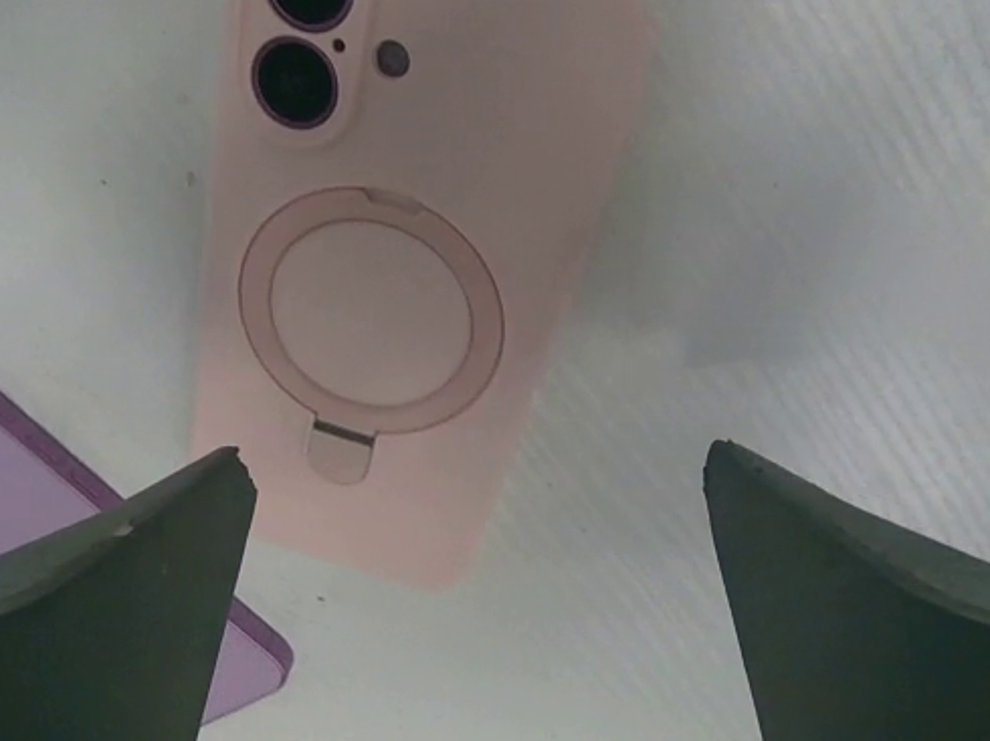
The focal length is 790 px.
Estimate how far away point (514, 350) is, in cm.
16.3
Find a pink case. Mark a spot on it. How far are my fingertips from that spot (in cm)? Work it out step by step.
Where the fingertips would meet: at (478, 461), depth ≈ 14.9 cm
Pink case: at (425, 237), depth ≈ 15.3 cm
Forward = object depth - fingertip depth = 15.3 - 14.9 = 0.4 cm
Right of the fingertips ≈ -1.0 cm
Down from the fingertips ≈ -4.3 cm
Distance = √(forward² + right² + down²) = √(0.4² + (-1.0)² + (-4.3)²) = 4.4 cm
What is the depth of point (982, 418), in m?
0.17
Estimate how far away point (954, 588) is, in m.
0.08
